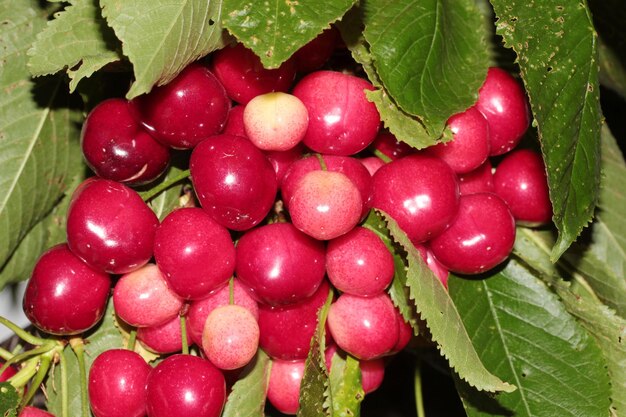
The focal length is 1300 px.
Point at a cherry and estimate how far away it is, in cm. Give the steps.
Location: (184, 108)
Opposite edges: (143, 124), (225, 92)
Apparent span = sqrt((225 - 143)^2 + (124 - 92)^2) = 88 px
Physical span ≈ 2.3 cm
Distance = focal length * physical span / apparent span = 1300 * 2.3 / 88 = 34.0 cm
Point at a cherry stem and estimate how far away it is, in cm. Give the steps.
Location: (164, 185)
Opposite edges: (141, 197), (189, 171)
Apparent span = sqrt((189 - 141)^2 + (197 - 171)^2) = 55 px
Physical span ≈ 1.5 cm
Distance = focal length * physical span / apparent span = 1300 * 1.5 / 55 = 35.5 cm
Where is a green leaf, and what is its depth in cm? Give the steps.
Location: (444, 319)
Opposite edges: (382, 213), (492, 391)
Apparent span = sqrt((492 - 382)^2 + (391 - 213)^2) = 209 px
Physical span ≈ 5.4 cm
Distance = focal length * physical span / apparent span = 1300 * 5.4 / 209 = 33.6 cm
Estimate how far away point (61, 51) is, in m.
0.34
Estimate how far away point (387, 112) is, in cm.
33.6
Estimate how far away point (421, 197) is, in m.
0.34
